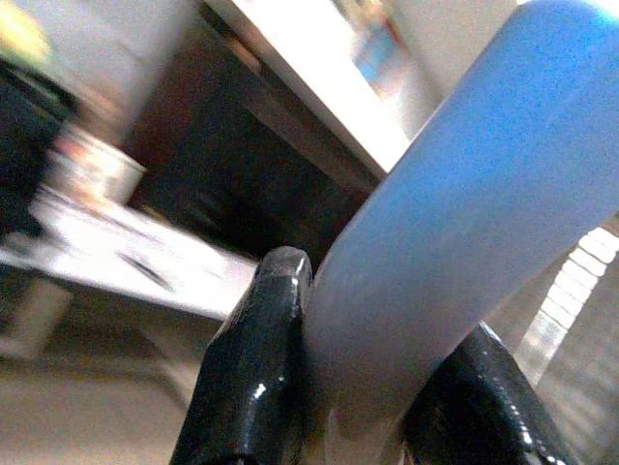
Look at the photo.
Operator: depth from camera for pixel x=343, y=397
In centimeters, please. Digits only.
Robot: 6.1
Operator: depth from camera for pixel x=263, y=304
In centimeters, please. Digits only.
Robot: 6.6
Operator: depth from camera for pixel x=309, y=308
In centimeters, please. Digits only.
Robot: 6.2
